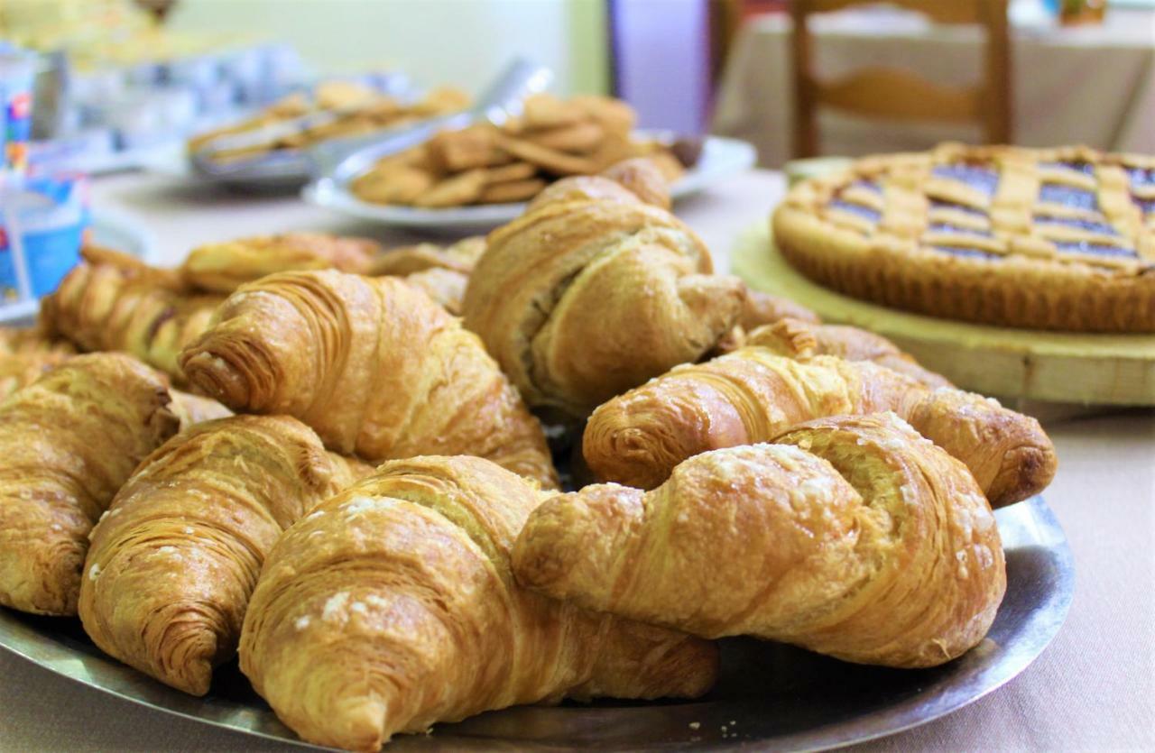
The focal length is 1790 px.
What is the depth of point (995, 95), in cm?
132.9
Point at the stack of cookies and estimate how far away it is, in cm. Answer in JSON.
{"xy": [514, 155], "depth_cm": 99.0}
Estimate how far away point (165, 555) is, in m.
0.591
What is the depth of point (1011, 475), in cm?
61.9
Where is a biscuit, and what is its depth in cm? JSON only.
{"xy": [548, 157], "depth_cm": 97.9}
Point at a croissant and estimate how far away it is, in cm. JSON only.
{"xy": [790, 546], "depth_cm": 56.5}
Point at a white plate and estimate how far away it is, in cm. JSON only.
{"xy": [492, 216], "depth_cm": 94.9}
